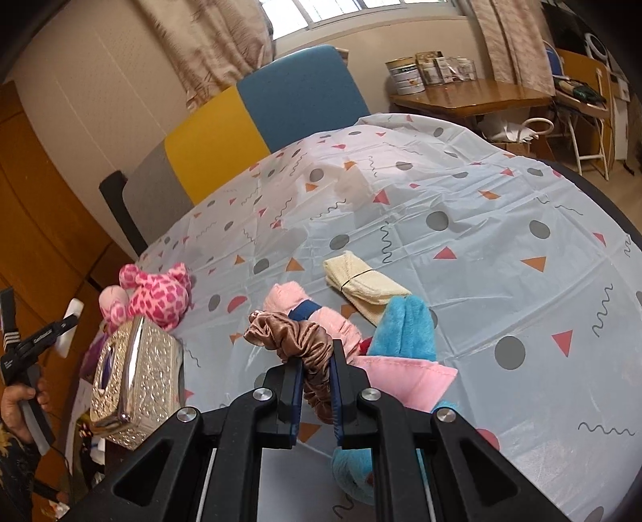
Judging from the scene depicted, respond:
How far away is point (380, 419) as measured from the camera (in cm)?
6.6

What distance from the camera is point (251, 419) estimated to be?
0.066m

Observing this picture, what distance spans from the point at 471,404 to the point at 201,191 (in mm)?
1004

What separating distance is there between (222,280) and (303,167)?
0.901ft

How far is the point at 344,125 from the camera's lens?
28.17 inches

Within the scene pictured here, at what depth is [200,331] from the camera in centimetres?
35.4

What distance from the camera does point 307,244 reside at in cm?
35.1

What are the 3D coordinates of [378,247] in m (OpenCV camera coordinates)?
(0.079, -0.042, 0.304)

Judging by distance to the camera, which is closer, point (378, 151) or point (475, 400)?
point (475, 400)

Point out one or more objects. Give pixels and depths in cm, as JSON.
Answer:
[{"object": "pink doll", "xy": [299, 305], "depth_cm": 25.5}, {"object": "folded cream cloth", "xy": [361, 281], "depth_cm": 24.7}, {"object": "patterned tablecloth", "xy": [482, 225], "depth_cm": 24.7}, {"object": "brown satin scrunchie", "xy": [293, 335], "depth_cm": 10.6}, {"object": "blue plush", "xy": [405, 329], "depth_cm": 15.6}]

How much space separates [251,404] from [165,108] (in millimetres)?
1320

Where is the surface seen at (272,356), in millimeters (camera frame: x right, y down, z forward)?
(-49, 88, 272)

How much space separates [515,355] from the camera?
0.498ft

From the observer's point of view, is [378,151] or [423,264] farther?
[378,151]

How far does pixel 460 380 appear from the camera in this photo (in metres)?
0.167

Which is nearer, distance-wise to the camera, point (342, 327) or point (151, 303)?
point (342, 327)

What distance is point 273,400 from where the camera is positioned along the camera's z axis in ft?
0.252

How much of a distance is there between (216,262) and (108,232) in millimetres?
1400
